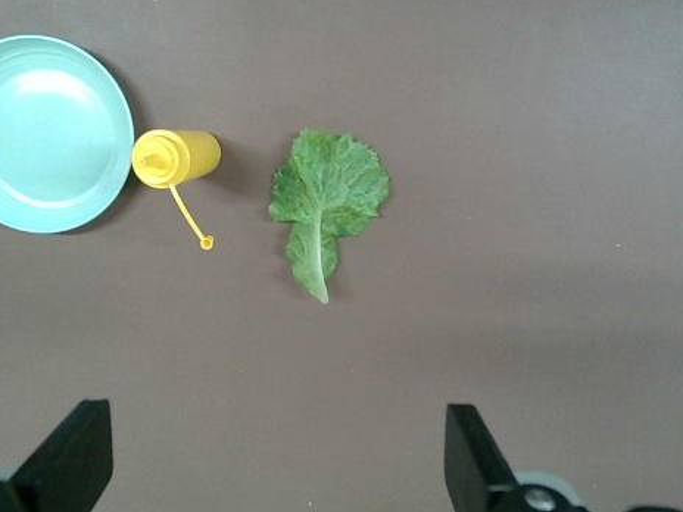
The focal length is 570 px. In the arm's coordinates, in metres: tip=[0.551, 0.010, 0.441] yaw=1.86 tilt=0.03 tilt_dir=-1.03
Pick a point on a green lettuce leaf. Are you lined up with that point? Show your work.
Green lettuce leaf: at (328, 192)
Where the gripper would land: (318, 218)
Offset right in the picture ~ 0.012 m
Offset up in the picture ~ 0.026 m
Picture right, in the arm's axes = (cos(yaw), sin(yaw)) = (cos(1.86), sin(1.86)) = (-0.285, 0.958)
Picture up, in the arm's axes = (-sin(yaw), cos(yaw)) = (-0.958, -0.285)
Move = offset right * picture right + offset up * picture up = 0.012 * (-0.285, 0.958) + 0.026 * (-0.958, -0.285) = (-0.028, 0.004) m
Goal = tip + move = (0.551, 0.010) + (-0.028, 0.004) = (0.523, 0.014) m
Length of the move = sqrt((-0.028)**2 + 0.004**2) = 0.028 m
Lined up (within 0.02 m)? 0.028 >= 0.02, so no
